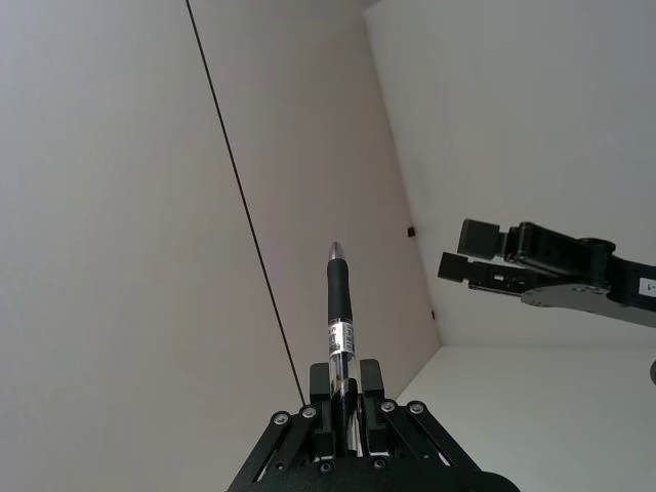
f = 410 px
Please report the distance between the lens and the pen at x=339, y=306.
roughly 173 millimetres

Order the spot at x=165, y=67 and the spot at x=465, y=356 by distance to the camera: which is closest?
the spot at x=165, y=67

Tell me the distance from the viewpoint to the spot at x=106, y=166.
roughly 369 millimetres

Which of the spot at x=595, y=212 and the spot at x=229, y=154 is the camera farther from?
the spot at x=595, y=212

Along the viewing direction, how far away is the spot at x=227, y=134?
roughly 481 millimetres

What's the camera depth reading for the spot at x=473, y=440?
roughly 534 millimetres

Taking depth into account, what's the distance between the spot at x=473, y=440 and the pen at x=339, y=306?
roughly 471 millimetres

